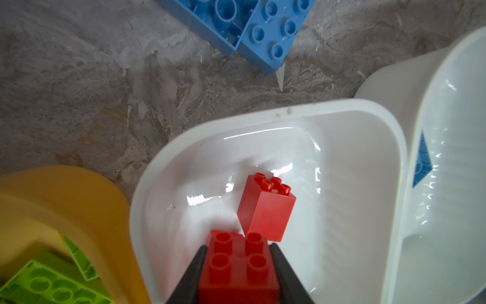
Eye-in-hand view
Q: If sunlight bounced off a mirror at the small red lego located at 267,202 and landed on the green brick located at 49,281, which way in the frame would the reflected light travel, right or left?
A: left
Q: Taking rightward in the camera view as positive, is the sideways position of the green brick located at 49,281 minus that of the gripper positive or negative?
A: negative
